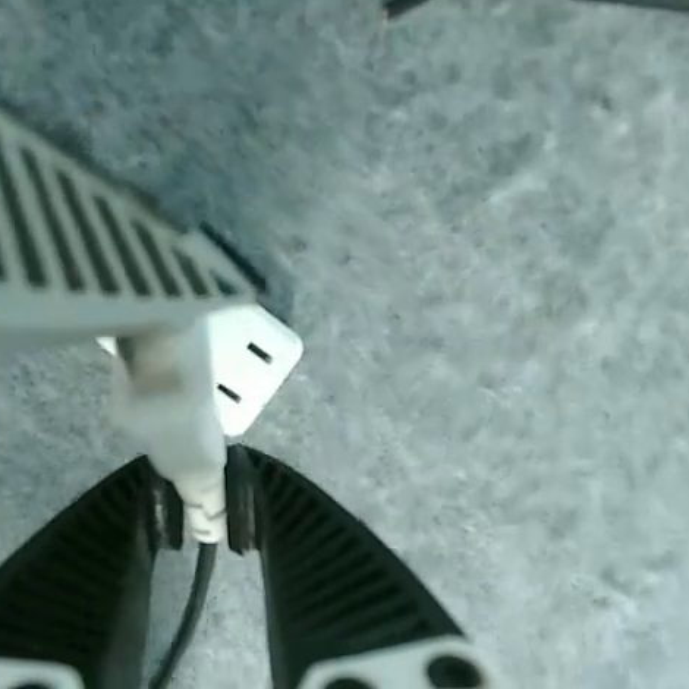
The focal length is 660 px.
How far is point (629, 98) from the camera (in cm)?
17.1
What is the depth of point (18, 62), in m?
0.159
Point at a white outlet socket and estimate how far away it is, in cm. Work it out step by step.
Position in the image: (245, 370)
Endpoints: (251, 306), (263, 409)
Size in pixels = √((263 − 251)² + (409 − 306)²) = 104 px
Real size ≈ 2.8 cm
Depth = focal length × real size ÷ size in pixels = 660 × 2.8 ÷ 104 = 17.8 cm
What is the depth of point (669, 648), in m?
0.207
